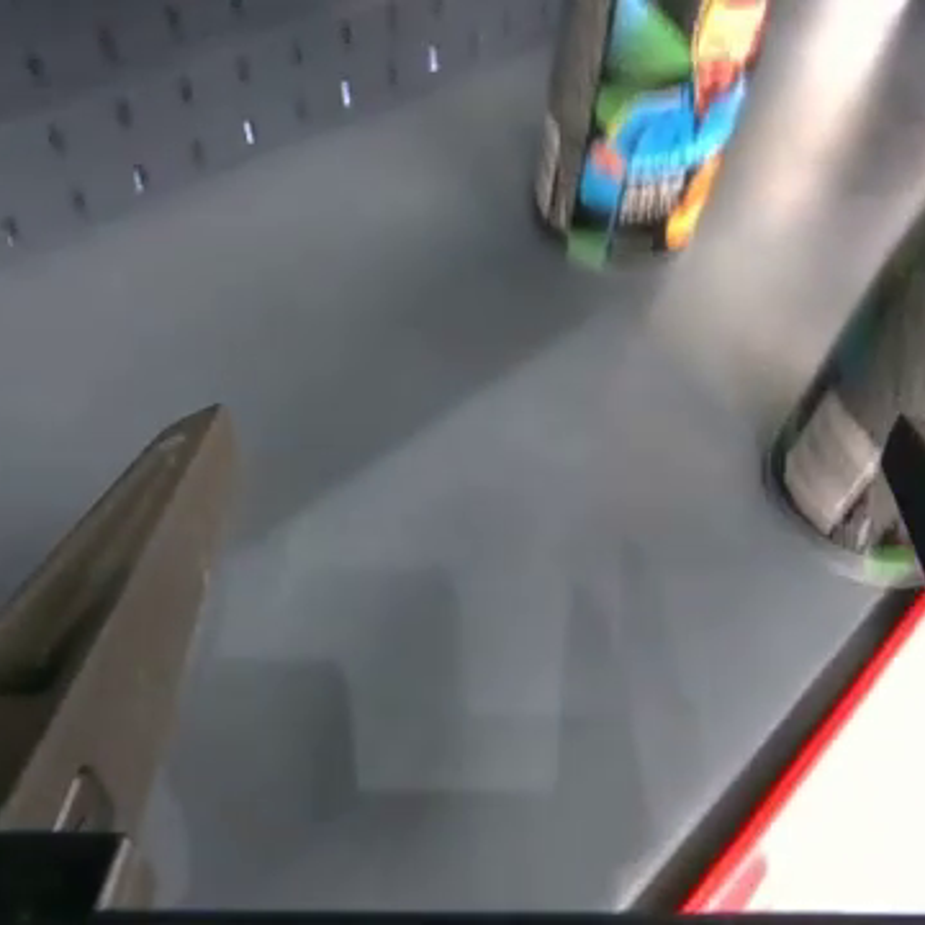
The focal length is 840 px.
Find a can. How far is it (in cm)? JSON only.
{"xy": [653, 55], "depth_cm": 26.8}
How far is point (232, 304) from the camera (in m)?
0.30
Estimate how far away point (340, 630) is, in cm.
22.6
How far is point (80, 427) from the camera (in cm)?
25.8
